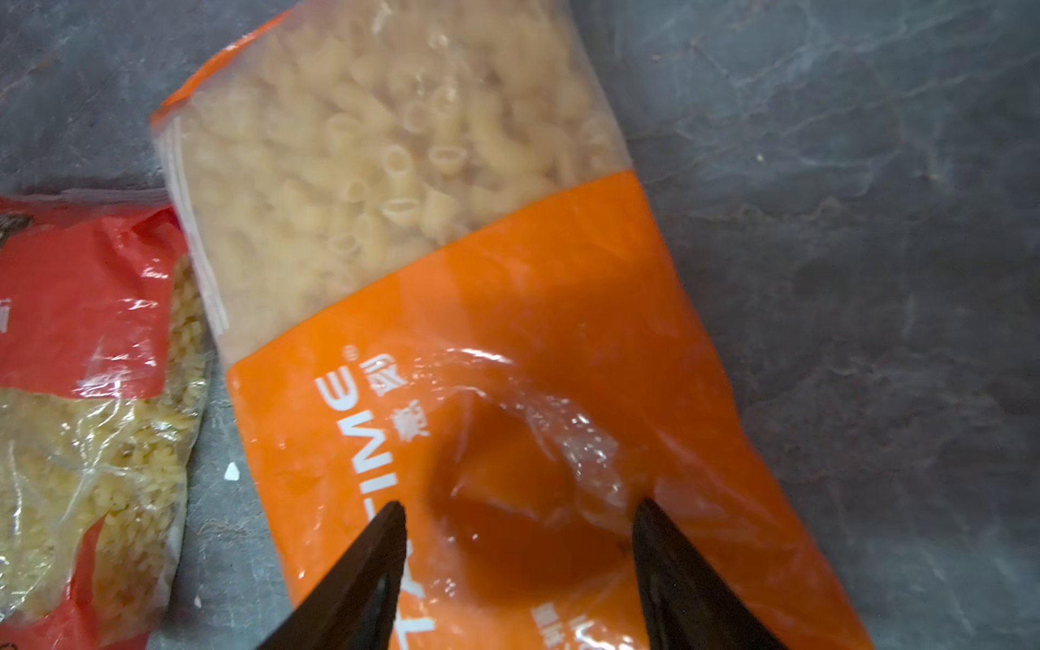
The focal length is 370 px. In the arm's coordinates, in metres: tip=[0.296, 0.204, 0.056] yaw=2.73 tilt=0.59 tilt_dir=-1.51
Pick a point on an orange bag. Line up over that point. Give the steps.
Orange bag: at (507, 389)
Going straight down, the gripper lands at: (509, 523)
Error right in the picture ≈ 0.000 m
Error up in the picture ≈ 0.033 m
Picture right, in the arm's axes = (cos(yaw), sin(yaw)) = (cos(2.73), sin(2.73)) = (-0.916, 0.400)
Picture up, in the arm's axes = (-sin(yaw), cos(yaw)) = (-0.400, -0.916)
Move = error right · picture right + error up · picture up = 0.000 · (-0.916, 0.400) + 0.033 · (-0.400, -0.916) = (-0.013, -0.030) m
New position = tip + move = (0.296, 0.204) + (-0.013, -0.030) = (0.283, 0.174) m
Length of the move = √((-0.013)² + (-0.030)²) = 0.033 m
Lined up before moving (within 0.02 m)? 0.033 ≥ 0.02, so no
